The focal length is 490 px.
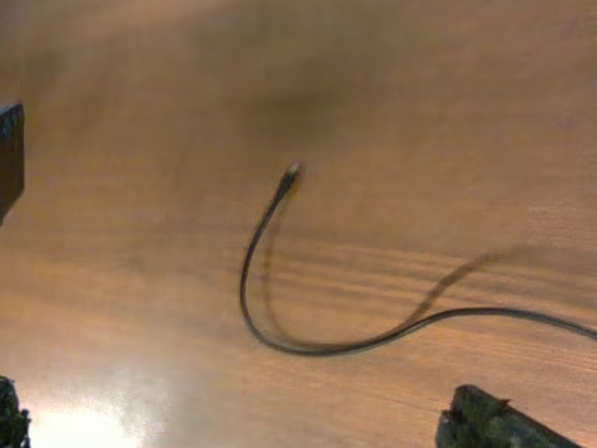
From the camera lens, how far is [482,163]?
1.160 feet

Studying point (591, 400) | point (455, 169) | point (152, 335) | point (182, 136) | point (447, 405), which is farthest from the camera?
point (182, 136)

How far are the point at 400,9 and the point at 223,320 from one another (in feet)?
0.975

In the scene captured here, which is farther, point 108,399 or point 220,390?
point 108,399

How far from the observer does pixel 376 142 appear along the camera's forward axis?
0.391 m

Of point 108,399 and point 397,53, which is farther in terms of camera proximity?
point 108,399

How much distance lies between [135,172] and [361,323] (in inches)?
11.43

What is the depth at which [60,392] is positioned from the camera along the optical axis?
49.1 centimetres

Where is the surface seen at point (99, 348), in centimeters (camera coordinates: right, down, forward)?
(-20.6, 12.9, 47.7)

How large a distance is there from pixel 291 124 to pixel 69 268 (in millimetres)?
303

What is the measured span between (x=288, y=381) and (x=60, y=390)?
27.6cm

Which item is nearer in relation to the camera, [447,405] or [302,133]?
[447,405]

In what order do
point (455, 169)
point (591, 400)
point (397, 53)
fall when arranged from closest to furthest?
point (591, 400), point (455, 169), point (397, 53)

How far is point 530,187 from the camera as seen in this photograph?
0.338 meters

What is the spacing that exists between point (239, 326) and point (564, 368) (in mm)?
233

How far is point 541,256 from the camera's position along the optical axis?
12.90 inches

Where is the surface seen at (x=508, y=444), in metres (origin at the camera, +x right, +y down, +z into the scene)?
(0.032, 0.034, 0.079)

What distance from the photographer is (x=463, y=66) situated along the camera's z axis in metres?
0.373

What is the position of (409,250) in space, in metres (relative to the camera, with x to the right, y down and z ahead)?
(0.079, 0.019, 0.364)

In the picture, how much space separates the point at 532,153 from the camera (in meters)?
0.342

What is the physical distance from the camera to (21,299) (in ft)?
1.799

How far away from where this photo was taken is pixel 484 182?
0.351 metres

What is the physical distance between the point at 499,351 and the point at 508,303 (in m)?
0.031
